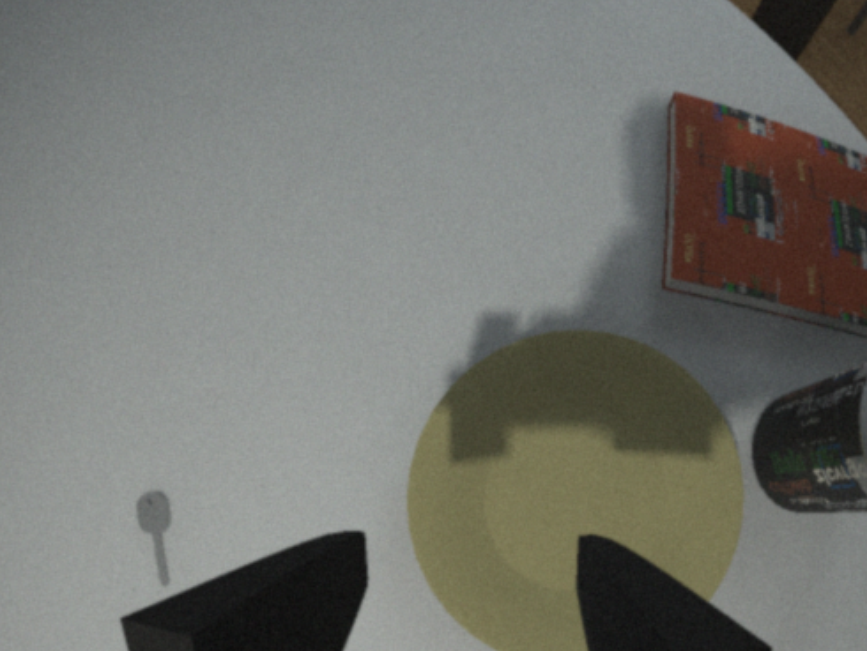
Aligning the claw with the book at pixel x=795, y=227 in the tool frame takes 202 millimeters to the right and 146 millimeters up.
To center the can at pixel x=864, y=439 on the tool axis, the gripper moves 159 millimeters to the right and 26 millimeters up.
In the left-right direction, the plate at pixel x=561, y=476 is displaced from the claw by 40 millimeters to the right.
The in-plane displacement between the gripper axis and the spot at x=110, y=428 amounts to 241 millimeters to the left and 15 millimeters up.
In the gripper's forward direction, the gap from the tips to the book at pixel x=795, y=227 measures 164 millimeters.
The left/right gap between the gripper fingers and the key at pixel x=156, y=524 measures 196 millimeters to the left.
Relative to where the gripper currently aims, the spot at x=768, y=85 lies 230 millimeters to the right and 286 millimeters up.
Along the tool axis, the plate at pixel x=561, y=476 sits beyond the tool tip by 129 millimeters.
